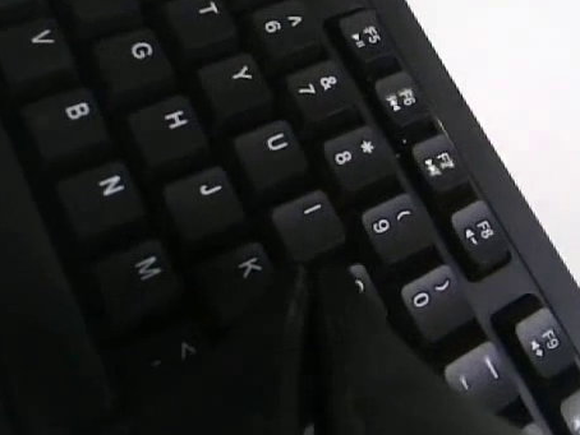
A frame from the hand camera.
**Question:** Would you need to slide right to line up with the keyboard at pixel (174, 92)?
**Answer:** no

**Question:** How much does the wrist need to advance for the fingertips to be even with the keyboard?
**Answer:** 0.04 m

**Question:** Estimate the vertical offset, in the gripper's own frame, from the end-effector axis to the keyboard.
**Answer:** up 0.04 m

